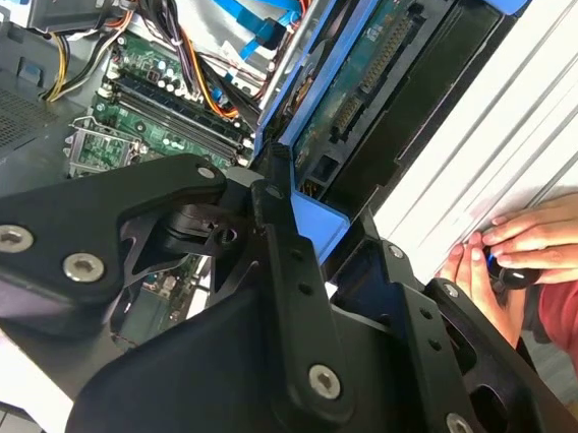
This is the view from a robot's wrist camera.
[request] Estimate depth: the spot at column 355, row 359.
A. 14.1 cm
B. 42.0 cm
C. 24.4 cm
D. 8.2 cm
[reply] D.
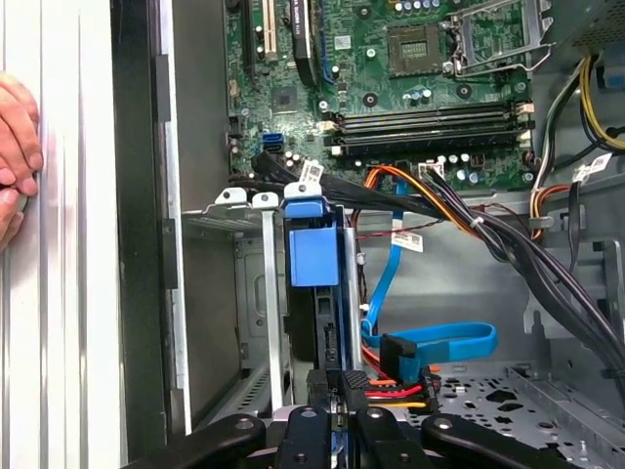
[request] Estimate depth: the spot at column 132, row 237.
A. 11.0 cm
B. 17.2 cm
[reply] B.
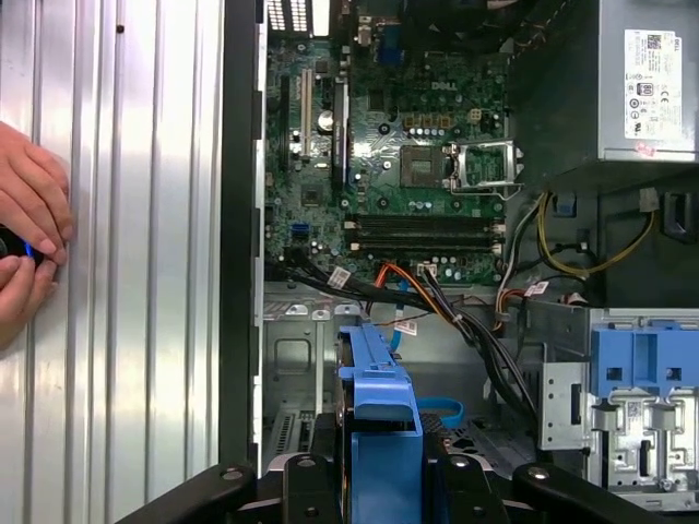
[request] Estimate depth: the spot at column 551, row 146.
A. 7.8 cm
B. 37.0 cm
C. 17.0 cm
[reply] B.
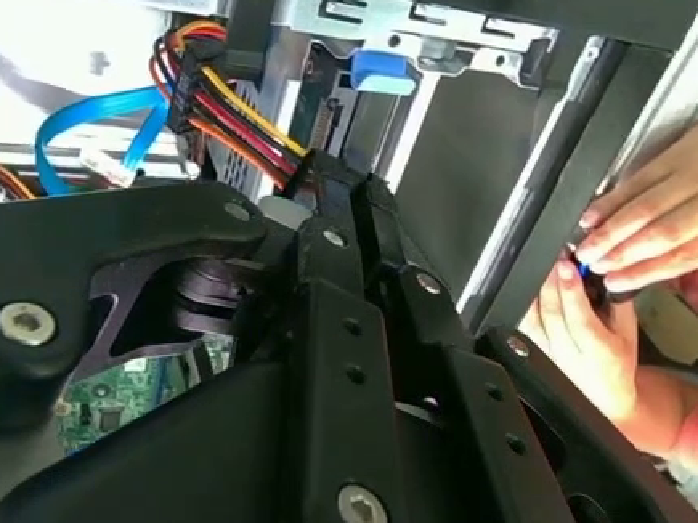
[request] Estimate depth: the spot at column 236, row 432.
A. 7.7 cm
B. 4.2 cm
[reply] A.
